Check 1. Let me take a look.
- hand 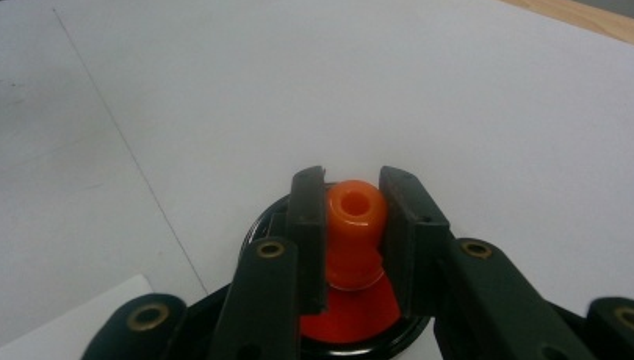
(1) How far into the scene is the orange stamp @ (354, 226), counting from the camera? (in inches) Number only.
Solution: 3.5
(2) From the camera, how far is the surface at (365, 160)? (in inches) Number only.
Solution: 6.4
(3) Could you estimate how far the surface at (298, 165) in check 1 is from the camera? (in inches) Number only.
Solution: 6.4
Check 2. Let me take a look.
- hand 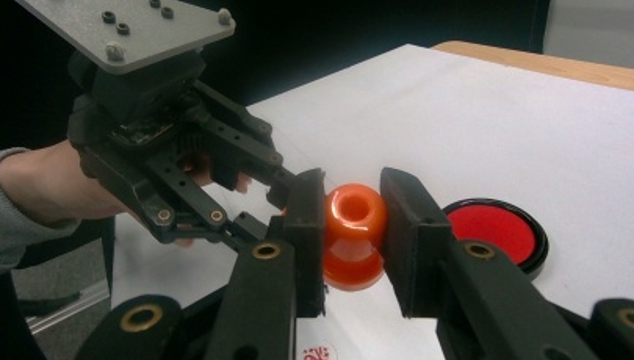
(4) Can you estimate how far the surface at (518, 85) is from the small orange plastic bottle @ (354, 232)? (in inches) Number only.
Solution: 15.6
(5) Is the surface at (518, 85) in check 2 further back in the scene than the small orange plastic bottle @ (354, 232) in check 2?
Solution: yep
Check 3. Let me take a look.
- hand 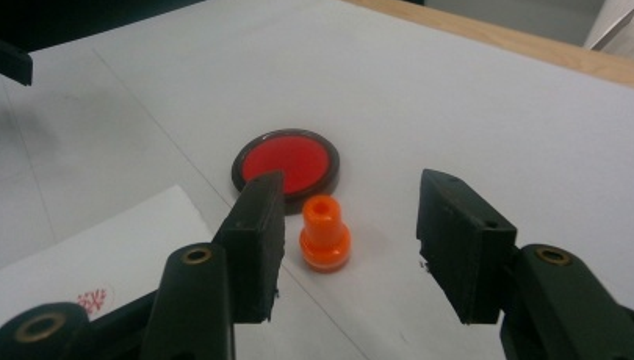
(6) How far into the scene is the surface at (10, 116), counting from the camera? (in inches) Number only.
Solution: 12.2
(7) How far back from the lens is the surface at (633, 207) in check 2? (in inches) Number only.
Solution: 8.7
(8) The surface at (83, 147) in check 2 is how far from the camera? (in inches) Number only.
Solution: 6.1
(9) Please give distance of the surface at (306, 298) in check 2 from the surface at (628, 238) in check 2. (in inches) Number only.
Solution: 9.1
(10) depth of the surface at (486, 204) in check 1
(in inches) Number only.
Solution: 5.6
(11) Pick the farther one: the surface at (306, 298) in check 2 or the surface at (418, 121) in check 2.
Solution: surface at (418, 121) in check 2
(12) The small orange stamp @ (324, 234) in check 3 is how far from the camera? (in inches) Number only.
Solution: 6.2
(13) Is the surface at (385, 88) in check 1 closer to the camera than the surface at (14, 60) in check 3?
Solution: yep
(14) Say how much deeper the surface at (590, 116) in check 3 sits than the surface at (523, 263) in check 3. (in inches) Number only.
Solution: 6.9
